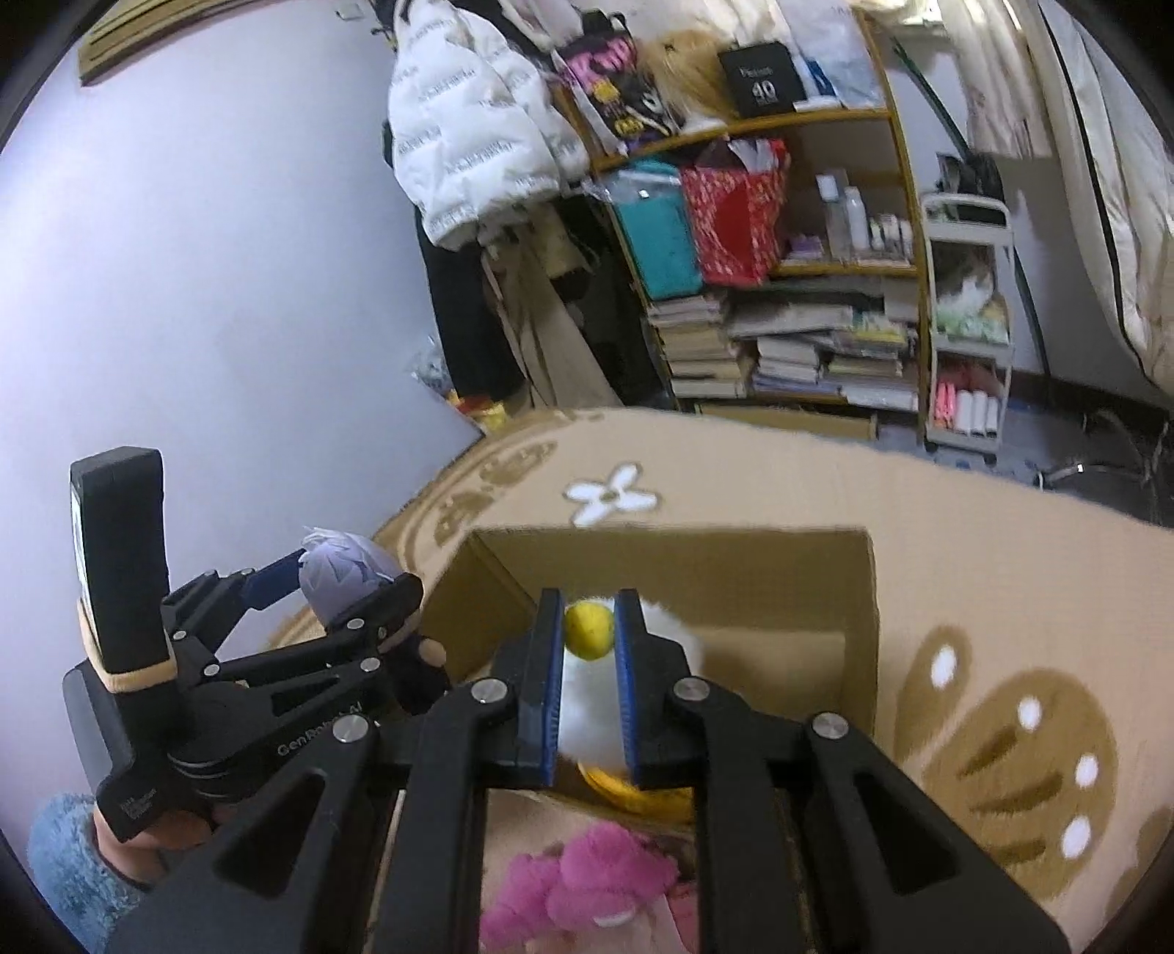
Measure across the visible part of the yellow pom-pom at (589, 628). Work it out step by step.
Real size ≈ 1.8 cm
Edges: (589, 599), (589, 661)
Size in pixels = 661 − 599 = 62 px
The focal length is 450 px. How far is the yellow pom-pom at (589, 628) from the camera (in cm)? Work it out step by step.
Distance from the camera = focal length × real size / size in pixels = 450 × 1.8 / 62 = 13.1 cm
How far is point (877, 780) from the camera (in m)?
0.05
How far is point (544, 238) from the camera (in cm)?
101.1
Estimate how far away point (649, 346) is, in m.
1.15
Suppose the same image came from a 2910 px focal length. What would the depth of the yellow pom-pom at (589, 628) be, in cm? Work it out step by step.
Distance from the camera = focal length × real size / size in pixels = 2910 × 1.8 / 62 = 84.5 cm
